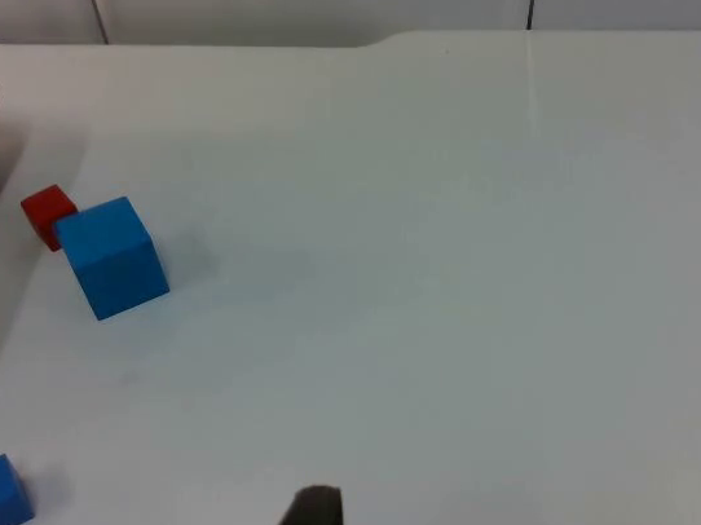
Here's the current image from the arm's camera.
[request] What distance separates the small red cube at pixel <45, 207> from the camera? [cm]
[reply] That's 54.3 cm.
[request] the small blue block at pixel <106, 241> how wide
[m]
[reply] Maybe 0.049 m.
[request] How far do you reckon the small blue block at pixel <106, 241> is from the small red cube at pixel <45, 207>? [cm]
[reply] About 8.7 cm, straight-line.
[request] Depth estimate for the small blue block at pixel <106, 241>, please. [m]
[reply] It's about 0.487 m away.
